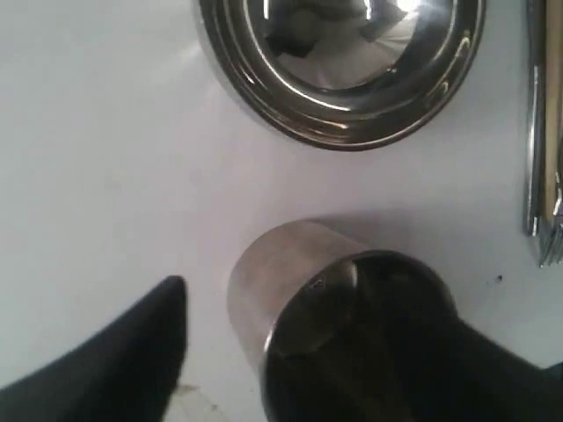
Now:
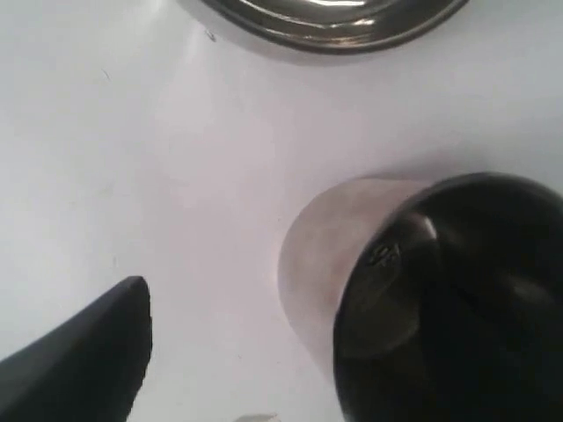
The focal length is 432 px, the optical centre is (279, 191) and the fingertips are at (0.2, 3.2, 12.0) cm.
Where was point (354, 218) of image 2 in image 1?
[302, 257]
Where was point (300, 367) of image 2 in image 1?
[232, 354]
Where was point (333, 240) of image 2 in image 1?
[282, 270]
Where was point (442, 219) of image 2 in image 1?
[364, 273]
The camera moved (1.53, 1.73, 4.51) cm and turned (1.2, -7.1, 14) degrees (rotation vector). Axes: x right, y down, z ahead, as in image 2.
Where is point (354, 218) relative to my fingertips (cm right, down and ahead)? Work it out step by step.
In image 1: (302, 257)
Lens distortion: small
Corrected for the turn = (302, 257) rotated by (-1.2, 7.1, -14) degrees = (373, 253)
Parallax in y = 253 − 218 = 35 px
Pixels from centre = 253 − 191 = 62 px
Depth = (focal length × move down − pixels from centre × move ahead) / parallax = (432 × 1.73 − 62 × 4.51) / 35 = (747.36 − 279.62) / 35 = 467.74 / 35 = 13.4 cm
Right of the camera = (x − centre x) × depth / focal length = (354 − 279) × 13.4 / 432 = 2.3 cm
Down from the camera = (y − centre y) × depth / focal length = (218 − 191) × 13.4 / 432 = 0.8 cm
Offset = (right, down, depth) − fingertips = (2.3, 0.8, 13.4) − (0.2, 3.2, 12.0) = (2.1, -2.4, 1.4) cm
Between the fingers? no
